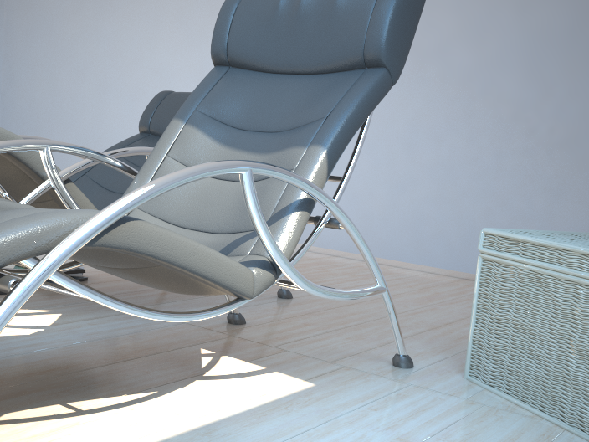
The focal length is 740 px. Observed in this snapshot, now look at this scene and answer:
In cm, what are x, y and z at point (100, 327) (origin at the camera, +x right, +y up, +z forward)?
(-71, -39, 276)

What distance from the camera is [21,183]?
8.47 ft

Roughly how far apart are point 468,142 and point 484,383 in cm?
255

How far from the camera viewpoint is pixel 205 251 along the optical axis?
5.62ft

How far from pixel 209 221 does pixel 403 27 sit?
33.2 inches

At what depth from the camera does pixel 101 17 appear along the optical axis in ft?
21.9

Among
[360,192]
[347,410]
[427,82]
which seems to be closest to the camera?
[347,410]

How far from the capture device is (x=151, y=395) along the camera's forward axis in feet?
6.76

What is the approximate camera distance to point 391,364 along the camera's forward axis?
8.38ft

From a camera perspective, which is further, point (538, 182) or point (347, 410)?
point (538, 182)

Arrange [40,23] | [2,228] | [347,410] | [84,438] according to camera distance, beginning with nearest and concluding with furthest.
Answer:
[2,228] < [84,438] < [347,410] < [40,23]

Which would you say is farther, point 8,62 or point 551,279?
point 8,62

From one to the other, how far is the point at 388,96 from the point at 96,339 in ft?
9.83

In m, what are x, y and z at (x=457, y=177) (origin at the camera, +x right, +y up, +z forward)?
(1.04, 0.28, 4.69)

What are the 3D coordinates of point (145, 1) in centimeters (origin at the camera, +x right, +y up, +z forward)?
(-125, 184, 635)

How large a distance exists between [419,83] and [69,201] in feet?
10.1

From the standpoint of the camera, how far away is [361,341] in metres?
2.84

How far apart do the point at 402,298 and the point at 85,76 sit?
4.22m

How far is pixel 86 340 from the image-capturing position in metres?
2.57

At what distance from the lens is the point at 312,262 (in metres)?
4.85

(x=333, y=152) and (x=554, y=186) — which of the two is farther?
(x=554, y=186)

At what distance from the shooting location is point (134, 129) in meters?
6.47

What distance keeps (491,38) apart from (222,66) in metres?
2.46
